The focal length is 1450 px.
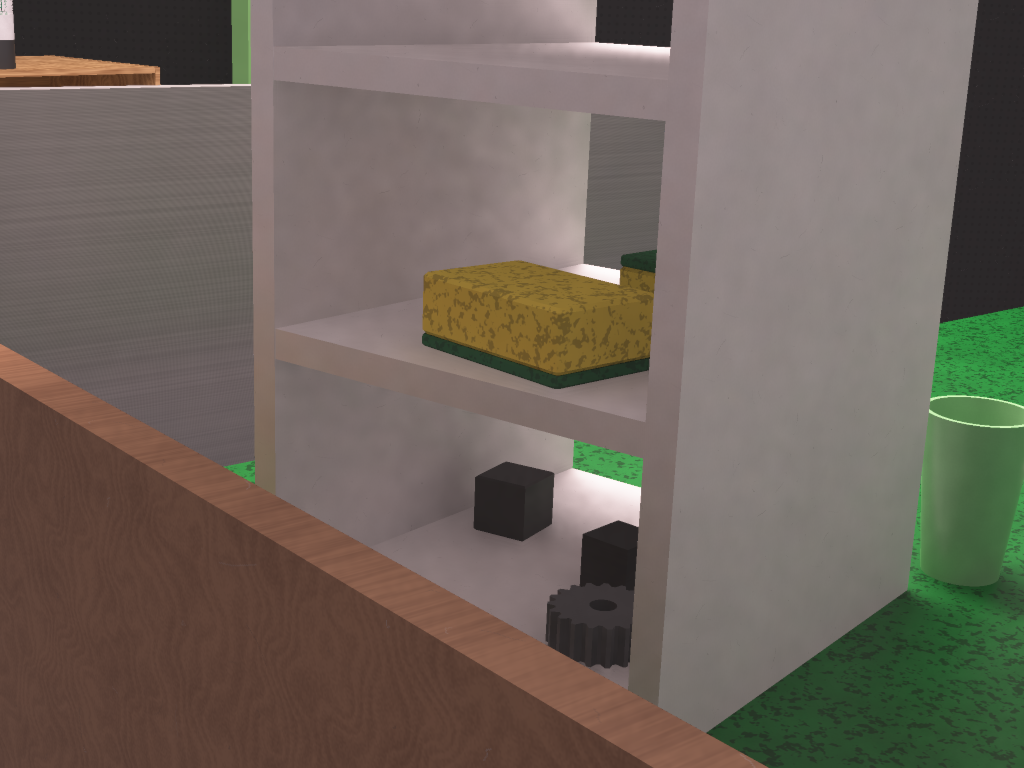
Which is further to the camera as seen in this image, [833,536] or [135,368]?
[135,368]

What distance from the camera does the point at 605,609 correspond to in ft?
2.367

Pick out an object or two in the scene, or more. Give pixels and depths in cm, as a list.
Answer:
- cup (970, 487): 82.6 cm
- block (513, 501): 84.1 cm

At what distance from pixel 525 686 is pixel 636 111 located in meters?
0.302

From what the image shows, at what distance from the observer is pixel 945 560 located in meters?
0.848

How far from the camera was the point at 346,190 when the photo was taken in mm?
757

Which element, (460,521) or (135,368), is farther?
(135,368)

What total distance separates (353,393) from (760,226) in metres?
0.272

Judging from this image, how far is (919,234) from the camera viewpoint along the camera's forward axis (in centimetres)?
75.0

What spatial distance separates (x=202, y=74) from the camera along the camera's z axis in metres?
4.349

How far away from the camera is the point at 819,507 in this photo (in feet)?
2.358

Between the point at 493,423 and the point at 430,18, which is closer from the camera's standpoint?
the point at 430,18

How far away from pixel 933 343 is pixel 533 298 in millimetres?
262

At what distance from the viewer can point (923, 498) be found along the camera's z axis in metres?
0.855

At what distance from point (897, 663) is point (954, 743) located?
81 mm

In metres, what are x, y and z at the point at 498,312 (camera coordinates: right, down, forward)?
(-0.006, -0.033, 0.667)

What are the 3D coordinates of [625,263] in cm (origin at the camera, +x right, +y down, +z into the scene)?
(6.2, -6.6, 78.8)

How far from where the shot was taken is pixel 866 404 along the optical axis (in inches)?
29.11
